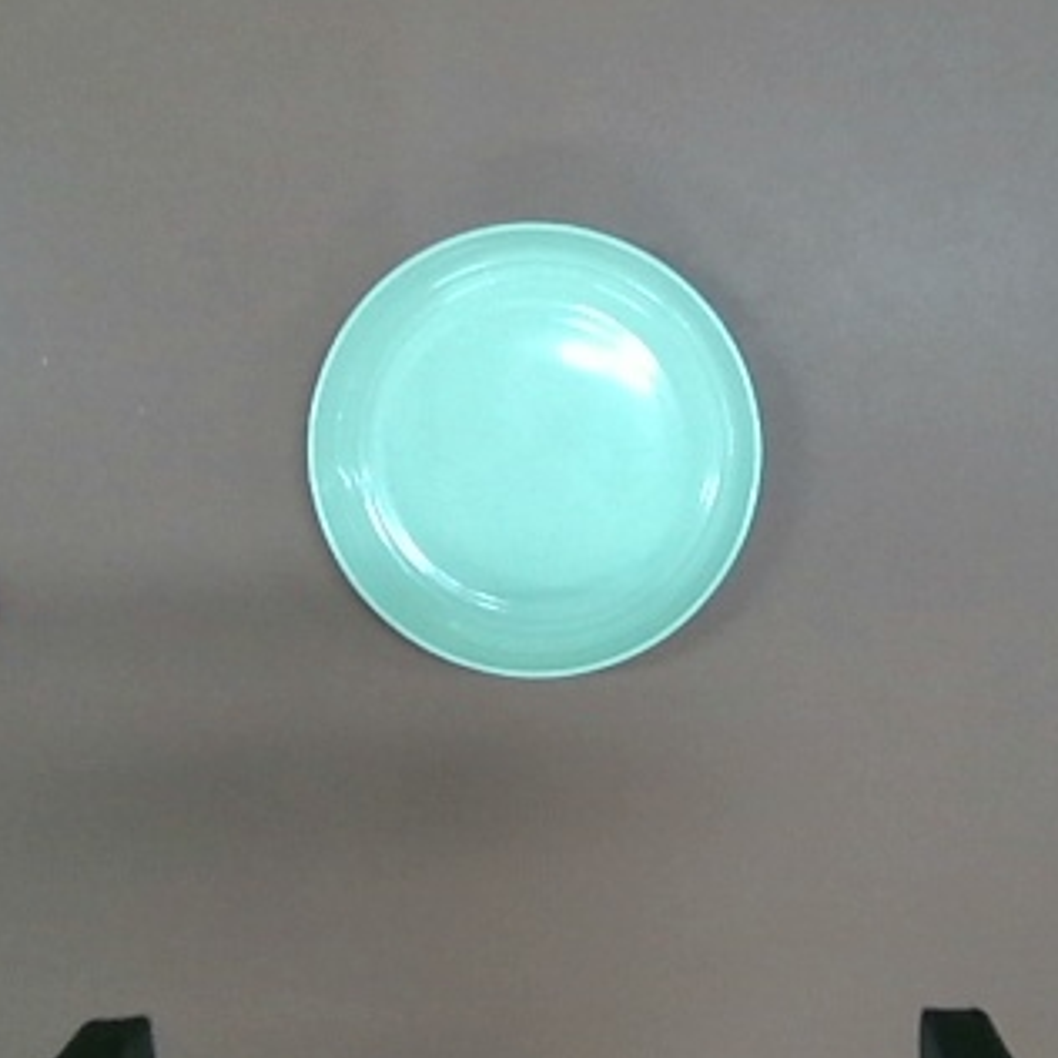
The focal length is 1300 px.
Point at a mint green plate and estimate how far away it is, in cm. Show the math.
Pixel: (537, 443)
Endpoints: (309, 450), (761, 450)
Apparent span = 761 - 309 = 452 px
Real span ≈ 19.8 cm
Distance = focal length · real span / apparent span = 1300 · 19.8 / 452 = 56.9 cm
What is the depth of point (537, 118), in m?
0.57
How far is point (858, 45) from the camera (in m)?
0.56
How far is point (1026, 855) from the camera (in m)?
0.61
